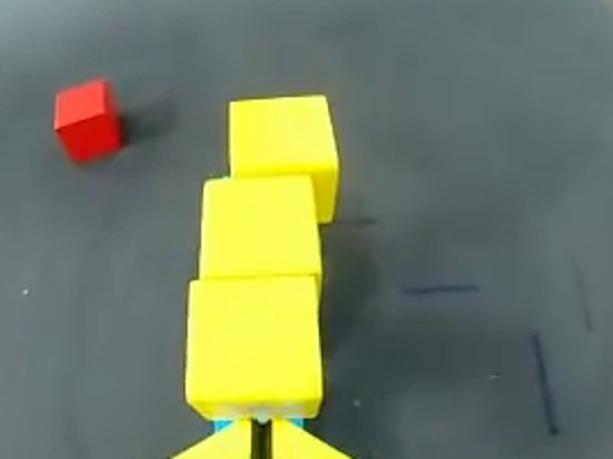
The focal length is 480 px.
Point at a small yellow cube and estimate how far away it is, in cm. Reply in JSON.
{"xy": [256, 220], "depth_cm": 11.7}
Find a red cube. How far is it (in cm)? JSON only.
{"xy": [87, 118], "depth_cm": 22.9}
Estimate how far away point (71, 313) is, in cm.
20.6
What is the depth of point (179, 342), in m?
0.198
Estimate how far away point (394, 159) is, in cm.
24.1
